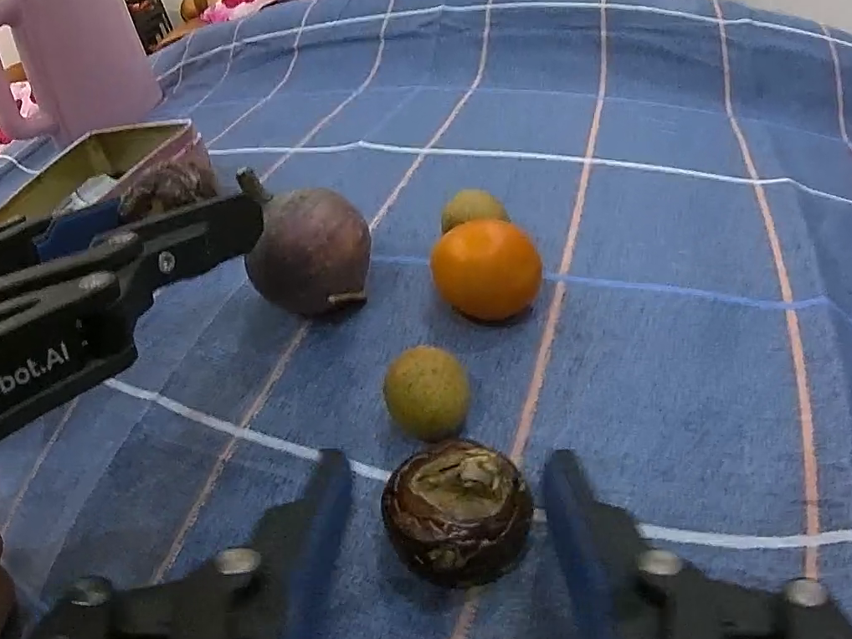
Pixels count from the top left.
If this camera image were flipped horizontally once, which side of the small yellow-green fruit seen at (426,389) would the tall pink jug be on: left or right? right
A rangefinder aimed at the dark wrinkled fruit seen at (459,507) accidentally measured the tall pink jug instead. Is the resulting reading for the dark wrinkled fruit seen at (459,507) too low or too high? too high
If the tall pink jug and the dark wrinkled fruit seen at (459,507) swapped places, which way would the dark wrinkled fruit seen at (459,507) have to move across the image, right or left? left
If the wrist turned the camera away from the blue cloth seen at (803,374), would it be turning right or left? left
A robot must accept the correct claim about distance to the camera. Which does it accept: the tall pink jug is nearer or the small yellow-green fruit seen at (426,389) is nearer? the small yellow-green fruit is nearer
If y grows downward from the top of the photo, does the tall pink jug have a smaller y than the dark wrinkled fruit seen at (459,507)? yes
